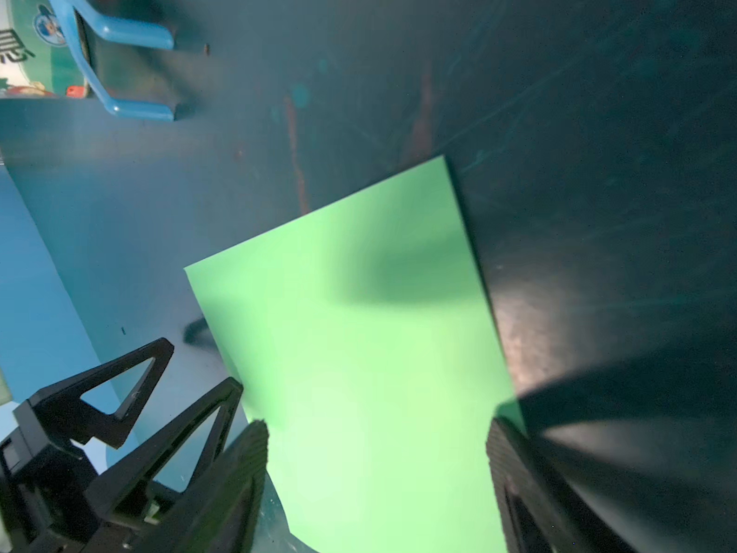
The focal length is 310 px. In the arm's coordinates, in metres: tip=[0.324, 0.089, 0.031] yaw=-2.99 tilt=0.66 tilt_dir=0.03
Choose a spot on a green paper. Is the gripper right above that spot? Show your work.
Green paper: at (345, 307)
Going straight down, the gripper lands at: (408, 392)
Error right in the image ≈ -0.027 m
Error up in the image ≈ 0.022 m
Image right, in the arm's axes = (cos(yaw), sin(yaw)) = (cos(-2.99), sin(-2.99)) = (-0.989, -0.151)
Image up, in the arm's axes = (-sin(yaw), cos(yaw)) = (0.151, -0.989)
Move = error right * image right + error up * image up = -0.027 * (-0.989, -0.151) + 0.022 * (0.151, -0.989) = (0.030, -0.018) m
Goal = tip + move = (0.324, 0.089) + (0.030, -0.018) = (0.354, 0.071) m
Distance to move = sqrt(0.030^2 + (-0.018)^2) = 0.035 m
Lined up (within 0.02 m)? 0.035 >= 0.02, so no
